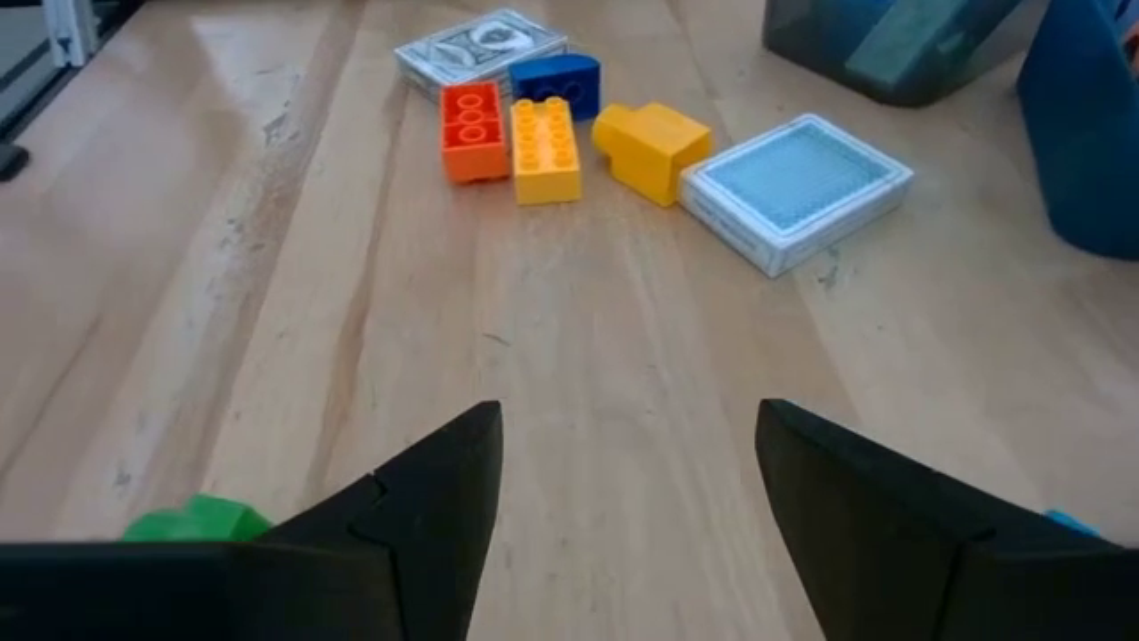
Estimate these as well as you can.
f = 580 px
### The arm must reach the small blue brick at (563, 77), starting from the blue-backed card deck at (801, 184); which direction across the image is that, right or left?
left

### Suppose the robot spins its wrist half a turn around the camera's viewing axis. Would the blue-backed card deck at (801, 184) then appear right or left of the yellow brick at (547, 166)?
left

